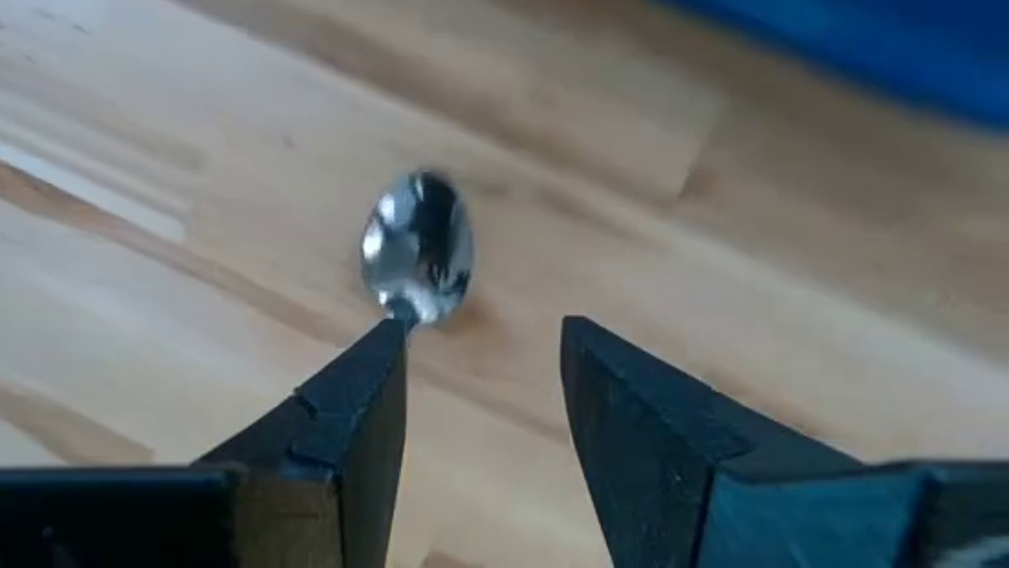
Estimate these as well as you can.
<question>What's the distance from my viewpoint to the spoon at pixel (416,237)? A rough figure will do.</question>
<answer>Around 8 inches</answer>
